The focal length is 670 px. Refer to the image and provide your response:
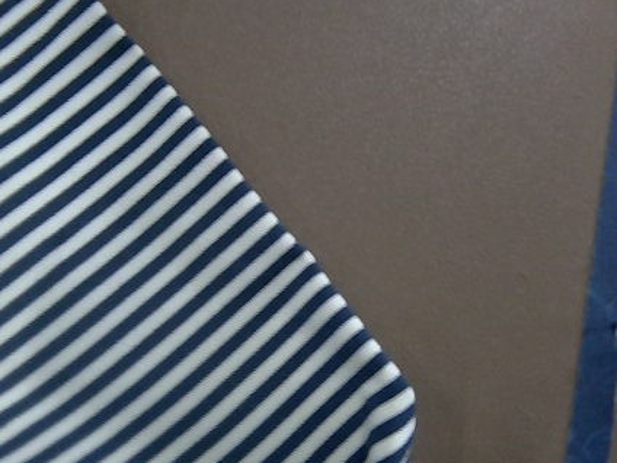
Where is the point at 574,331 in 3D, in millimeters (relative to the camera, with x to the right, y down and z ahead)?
(63, 24, 158)

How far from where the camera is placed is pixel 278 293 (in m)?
0.154

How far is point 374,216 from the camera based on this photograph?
0.525 ft

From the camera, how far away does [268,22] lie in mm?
161

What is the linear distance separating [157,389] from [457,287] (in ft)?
0.235

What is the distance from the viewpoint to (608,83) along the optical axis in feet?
0.521

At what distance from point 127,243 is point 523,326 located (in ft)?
0.306

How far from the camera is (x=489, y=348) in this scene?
0.521 feet

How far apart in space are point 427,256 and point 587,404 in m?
0.051

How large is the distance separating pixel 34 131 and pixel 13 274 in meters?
0.032

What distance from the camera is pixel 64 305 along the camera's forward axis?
0.492ft

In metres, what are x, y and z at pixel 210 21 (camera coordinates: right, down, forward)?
(-0.024, -0.051, 0.162)

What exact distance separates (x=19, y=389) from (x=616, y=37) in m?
0.159

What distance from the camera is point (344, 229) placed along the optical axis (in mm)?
160

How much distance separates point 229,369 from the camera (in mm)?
151

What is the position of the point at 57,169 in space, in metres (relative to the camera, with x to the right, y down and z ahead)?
(-0.056, -0.014, 0.152)

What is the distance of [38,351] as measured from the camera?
0.488 feet

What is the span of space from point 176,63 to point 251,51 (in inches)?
0.71
